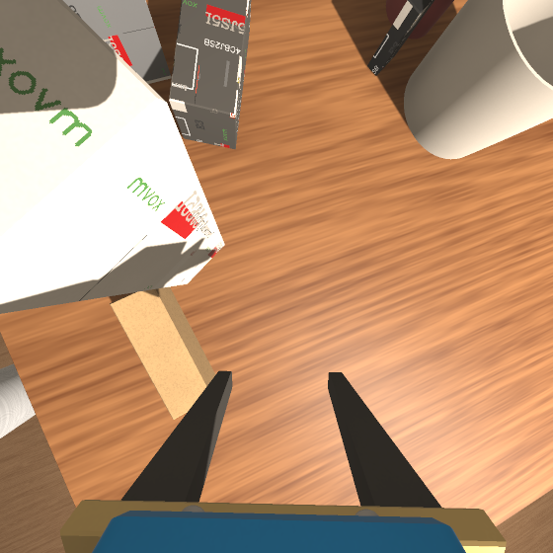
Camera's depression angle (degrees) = 80
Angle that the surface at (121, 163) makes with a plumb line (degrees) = 0
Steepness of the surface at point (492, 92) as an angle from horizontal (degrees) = 87
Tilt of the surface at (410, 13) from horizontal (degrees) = 89
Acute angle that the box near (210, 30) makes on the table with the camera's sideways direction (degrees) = 83
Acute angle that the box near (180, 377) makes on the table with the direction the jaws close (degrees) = 64
